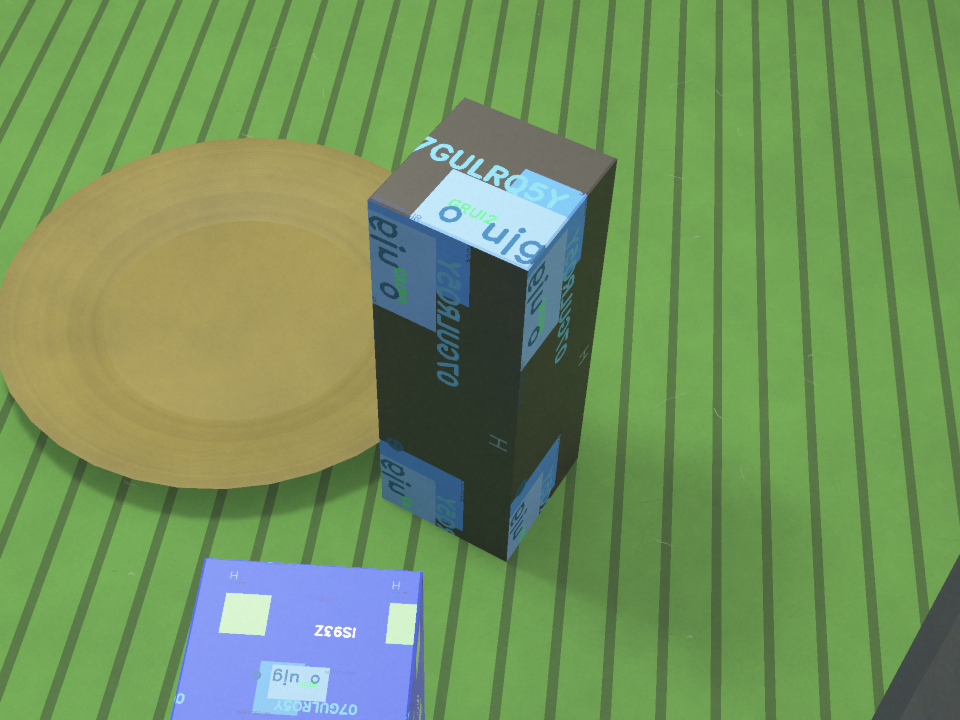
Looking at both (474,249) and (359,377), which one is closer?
(474,249)

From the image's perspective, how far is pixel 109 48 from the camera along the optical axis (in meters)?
0.900

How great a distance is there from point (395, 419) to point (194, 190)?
24.9 cm

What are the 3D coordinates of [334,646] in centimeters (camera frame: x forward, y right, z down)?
(42.1, -4.4, 8.6)

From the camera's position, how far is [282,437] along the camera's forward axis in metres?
0.689

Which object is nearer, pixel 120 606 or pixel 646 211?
pixel 120 606

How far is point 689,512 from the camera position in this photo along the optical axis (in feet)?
2.229

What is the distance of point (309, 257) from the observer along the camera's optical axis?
0.778 meters

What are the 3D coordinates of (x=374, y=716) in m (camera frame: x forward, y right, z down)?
(0.406, -0.031, 0.104)

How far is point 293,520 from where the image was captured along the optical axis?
2.201ft

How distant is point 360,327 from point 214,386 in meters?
0.084

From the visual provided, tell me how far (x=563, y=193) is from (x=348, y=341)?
0.237 metres

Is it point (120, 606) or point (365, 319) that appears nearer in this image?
point (120, 606)

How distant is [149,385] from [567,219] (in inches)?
11.31

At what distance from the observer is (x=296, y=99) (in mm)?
872

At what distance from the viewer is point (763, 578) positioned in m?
0.656

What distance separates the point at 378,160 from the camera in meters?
0.837

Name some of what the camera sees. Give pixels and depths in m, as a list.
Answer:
- box (485,319): 0.539 m
